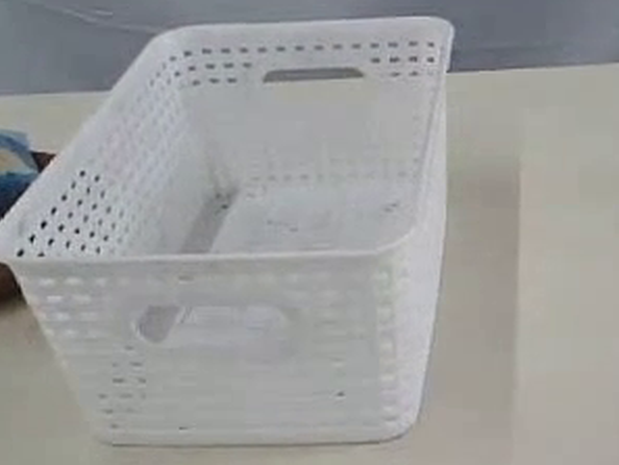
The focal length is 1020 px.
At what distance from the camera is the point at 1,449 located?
1.359 ft

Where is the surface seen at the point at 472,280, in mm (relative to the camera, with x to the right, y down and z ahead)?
(74, 22, 466)

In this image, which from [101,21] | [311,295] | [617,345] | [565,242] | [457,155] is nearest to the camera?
[311,295]

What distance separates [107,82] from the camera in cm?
111.5

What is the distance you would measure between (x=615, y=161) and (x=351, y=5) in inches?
21.81

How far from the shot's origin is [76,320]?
0.362 metres

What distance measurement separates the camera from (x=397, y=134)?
53.3 centimetres

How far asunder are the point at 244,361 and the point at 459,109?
0.308m

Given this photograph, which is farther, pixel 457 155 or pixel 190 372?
pixel 457 155

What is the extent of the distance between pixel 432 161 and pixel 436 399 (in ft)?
0.307

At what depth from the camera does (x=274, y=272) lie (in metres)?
0.332

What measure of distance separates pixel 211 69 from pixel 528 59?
607 millimetres

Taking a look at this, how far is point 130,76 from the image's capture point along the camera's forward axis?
1.559 feet

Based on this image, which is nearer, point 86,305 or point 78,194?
point 86,305

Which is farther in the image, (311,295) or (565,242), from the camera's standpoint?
(565,242)

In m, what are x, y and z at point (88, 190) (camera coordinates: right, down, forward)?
(-0.087, -0.016, 0.427)

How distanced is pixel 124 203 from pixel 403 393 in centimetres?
15.8

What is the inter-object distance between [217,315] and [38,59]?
0.704 metres

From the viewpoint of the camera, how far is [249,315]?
46.7 centimetres

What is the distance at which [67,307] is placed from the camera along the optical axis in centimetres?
35.7

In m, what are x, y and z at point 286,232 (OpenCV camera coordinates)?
(-0.011, 0.000, 0.520)

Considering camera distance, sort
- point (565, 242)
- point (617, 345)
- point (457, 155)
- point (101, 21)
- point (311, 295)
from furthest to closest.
point (101, 21)
point (457, 155)
point (565, 242)
point (617, 345)
point (311, 295)

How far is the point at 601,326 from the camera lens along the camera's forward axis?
42.4cm
